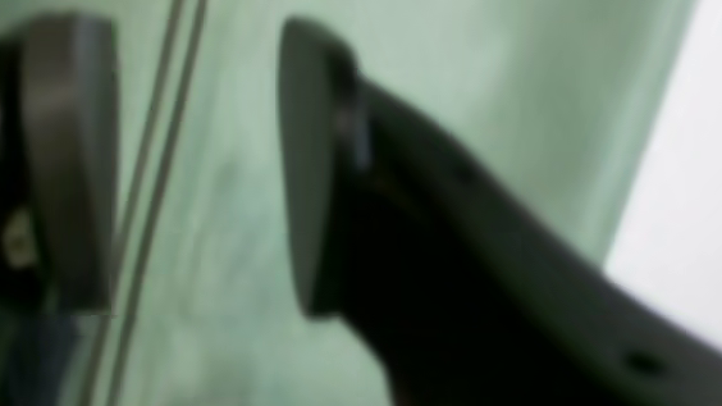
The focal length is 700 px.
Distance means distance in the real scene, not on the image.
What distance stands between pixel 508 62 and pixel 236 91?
95 millimetres

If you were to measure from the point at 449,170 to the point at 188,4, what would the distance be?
111 mm

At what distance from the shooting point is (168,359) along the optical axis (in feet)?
0.67

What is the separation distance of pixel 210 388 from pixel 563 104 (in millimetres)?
149

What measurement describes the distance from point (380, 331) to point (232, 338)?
13.0 centimetres

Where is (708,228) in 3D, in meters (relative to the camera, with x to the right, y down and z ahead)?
(0.144, 0.009, 0.347)

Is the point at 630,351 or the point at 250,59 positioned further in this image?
the point at 250,59

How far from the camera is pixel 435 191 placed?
80mm

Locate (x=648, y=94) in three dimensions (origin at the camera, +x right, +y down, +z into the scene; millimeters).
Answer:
(98, -40, 275)

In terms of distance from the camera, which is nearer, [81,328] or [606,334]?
[606,334]

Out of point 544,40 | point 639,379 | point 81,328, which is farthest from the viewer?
point 544,40

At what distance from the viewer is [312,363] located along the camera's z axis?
235 millimetres

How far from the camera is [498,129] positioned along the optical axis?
0.802ft

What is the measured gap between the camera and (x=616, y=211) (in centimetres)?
28.8

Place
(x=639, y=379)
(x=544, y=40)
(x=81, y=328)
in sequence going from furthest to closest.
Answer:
(x=544, y=40)
(x=81, y=328)
(x=639, y=379)

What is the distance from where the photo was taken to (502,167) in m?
0.25

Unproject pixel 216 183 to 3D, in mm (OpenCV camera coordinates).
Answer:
(-40, -5, 192)

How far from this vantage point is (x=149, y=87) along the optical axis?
0.561 ft

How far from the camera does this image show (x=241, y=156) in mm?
194

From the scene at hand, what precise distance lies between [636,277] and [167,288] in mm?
210

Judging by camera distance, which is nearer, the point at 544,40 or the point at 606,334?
the point at 606,334

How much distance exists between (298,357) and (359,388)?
0.03 m

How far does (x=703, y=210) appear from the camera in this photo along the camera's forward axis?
33.9 cm
